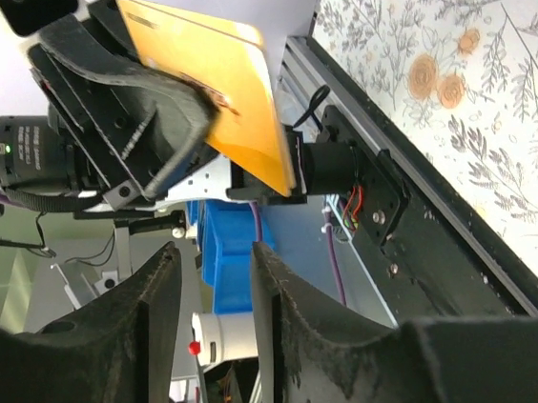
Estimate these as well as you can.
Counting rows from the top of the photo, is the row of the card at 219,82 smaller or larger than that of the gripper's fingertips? Smaller
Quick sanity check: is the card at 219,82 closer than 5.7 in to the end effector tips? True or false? True
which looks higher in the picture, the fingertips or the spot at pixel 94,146 The spot at pixel 94,146
